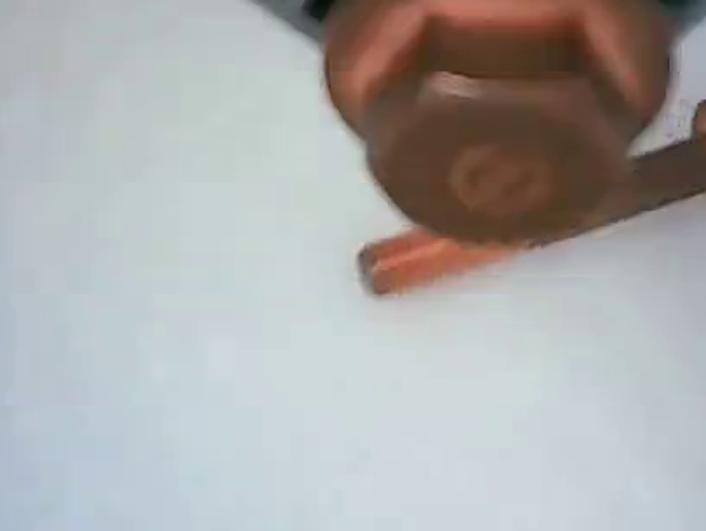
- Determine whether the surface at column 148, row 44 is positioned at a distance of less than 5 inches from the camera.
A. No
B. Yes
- A. No
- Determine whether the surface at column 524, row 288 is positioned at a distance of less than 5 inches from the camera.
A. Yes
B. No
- B. No
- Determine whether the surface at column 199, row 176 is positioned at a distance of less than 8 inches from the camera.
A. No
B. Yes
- A. No
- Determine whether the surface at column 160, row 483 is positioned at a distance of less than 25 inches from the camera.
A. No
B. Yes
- B. Yes
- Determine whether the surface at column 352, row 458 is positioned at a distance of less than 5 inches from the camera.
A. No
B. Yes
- A. No
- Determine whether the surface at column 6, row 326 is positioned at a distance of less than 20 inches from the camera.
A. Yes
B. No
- A. Yes
